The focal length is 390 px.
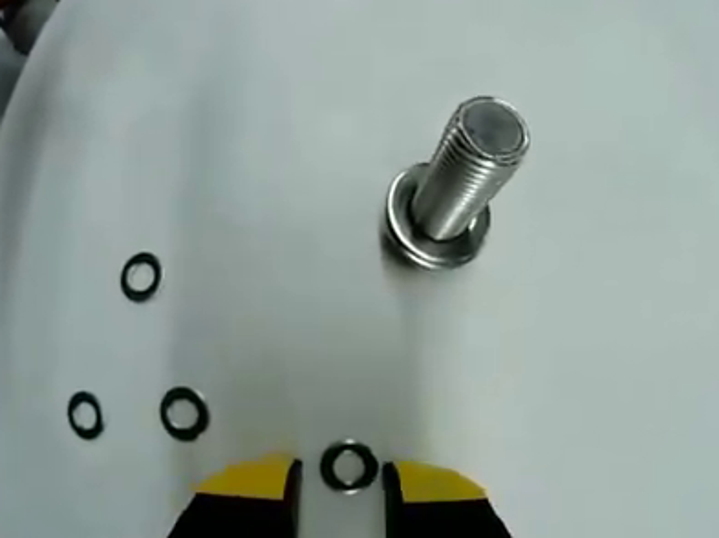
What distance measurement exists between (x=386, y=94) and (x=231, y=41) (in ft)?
0.274

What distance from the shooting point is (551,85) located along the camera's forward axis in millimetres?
167

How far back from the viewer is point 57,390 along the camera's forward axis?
116 mm

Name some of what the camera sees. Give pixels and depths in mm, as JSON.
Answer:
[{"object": "white table", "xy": [606, 452], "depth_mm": 124}, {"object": "small dark washer", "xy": [350, 467], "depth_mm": 118}, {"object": "upright bolt", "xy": [460, 176], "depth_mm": 87}]

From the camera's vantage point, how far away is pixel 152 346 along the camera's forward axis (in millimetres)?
124

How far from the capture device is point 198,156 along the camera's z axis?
144 mm

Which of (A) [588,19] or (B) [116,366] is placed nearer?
(B) [116,366]

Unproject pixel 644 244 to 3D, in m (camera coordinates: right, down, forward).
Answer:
(0.136, -0.014, 0.148)

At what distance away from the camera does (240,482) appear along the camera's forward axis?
82 mm

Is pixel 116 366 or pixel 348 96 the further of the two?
pixel 348 96

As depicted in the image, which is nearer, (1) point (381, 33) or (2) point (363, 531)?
(2) point (363, 531)

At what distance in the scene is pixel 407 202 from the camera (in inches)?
4.94

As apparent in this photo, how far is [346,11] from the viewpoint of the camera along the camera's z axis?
17.1cm

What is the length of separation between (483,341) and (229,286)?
0.302 ft

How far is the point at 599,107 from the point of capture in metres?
0.167

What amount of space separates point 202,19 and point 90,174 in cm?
10.4

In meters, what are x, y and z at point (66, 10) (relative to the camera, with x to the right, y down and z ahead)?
(-0.208, -0.199, 0.176)

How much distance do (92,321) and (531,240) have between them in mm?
175
